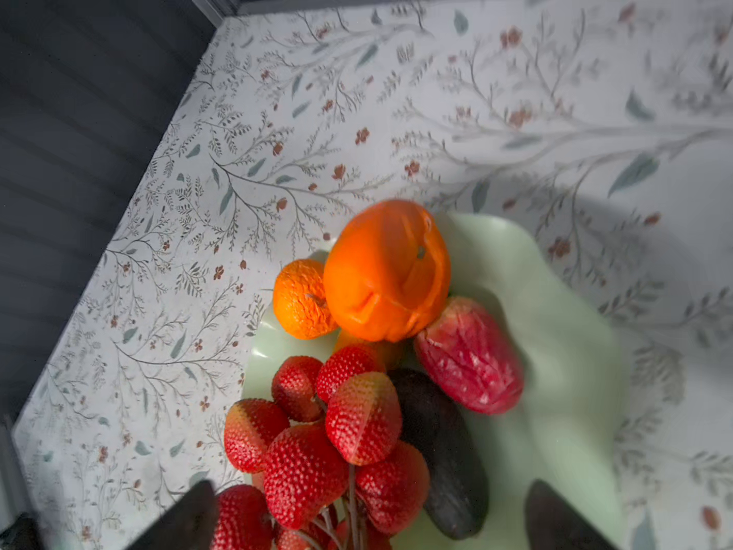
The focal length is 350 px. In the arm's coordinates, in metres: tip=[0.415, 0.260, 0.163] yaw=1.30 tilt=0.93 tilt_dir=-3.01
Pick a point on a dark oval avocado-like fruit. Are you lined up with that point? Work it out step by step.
Dark oval avocado-like fruit: at (442, 456)
Spot straight below the gripper: (466, 471)
Error right in the picture ≈ -0.010 m
Error up in the picture ≈ 0.007 m
Picture right, in the arm's axes = (cos(yaw), sin(yaw)) = (cos(1.30), sin(1.30)) = (0.267, 0.964)
Picture up, in the arm's axes = (-sin(yaw), cos(yaw)) = (-0.964, 0.267)
Move = error right * picture right + error up * picture up = -0.010 * (0.267, 0.964) + 0.007 * (-0.964, 0.267) = (-0.009, -0.008) m
Target = tip + move = (0.415, 0.260) + (-0.009, -0.008) = (0.406, 0.252) m
Distance to move = sqrt((-0.009)^2 + (-0.008)^2) = 0.012 m
Lined up (within 0.02 m)? 0.012 < 0.02, so yes
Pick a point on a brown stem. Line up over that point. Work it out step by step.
Brown stem: at (350, 515)
Spot straight below the gripper: (466, 471)
Error right in the picture ≈ -0.039 m
Error up in the picture ≈ -0.014 m
Picture right, in the arm's axes = (cos(yaw), sin(yaw)) = (cos(1.30), sin(1.30)) = (0.267, 0.964)
Picture up, in the arm's axes = (-sin(yaw), cos(yaw)) = (-0.964, 0.267)
Move = error right * picture right + error up * picture up = -0.039 * (0.267, 0.964) + (-0.014) * (-0.964, 0.267) = (0.003, -0.041) m
Target = tip + move = (0.415, 0.260) + (0.003, -0.041) = (0.418, 0.219) m
Distance to move = sqrt(0.003^2 + (-0.041)^2) = 0.041 m
Lined up already (within 0.02 m)? 0.041 >= 0.02, so no
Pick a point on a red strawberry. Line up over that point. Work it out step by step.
Red strawberry: at (365, 420)
Spot straight below the gripper: (466, 471)
Error right in the picture ≈ -0.026 m
Error up in the picture ≈ 0.023 m
Picture right, in the arm's axes = (cos(yaw), sin(yaw)) = (cos(1.30), sin(1.30)) = (0.267, 0.964)
Picture up, in the arm's axes = (-sin(yaw), cos(yaw)) = (-0.964, 0.267)
Move = error right * picture right + error up * picture up = -0.026 * (0.267, 0.964) + 0.023 * (-0.964, 0.267) = (-0.029, -0.019) m
Target = tip + move = (0.415, 0.260) + (-0.029, -0.019) = (0.386, 0.241) m
Distance to move = sqrt((-0.029)^2 + (-0.019)^2) = 0.035 m
Lined up already (within 0.02 m)? 0.035 >= 0.02, so no
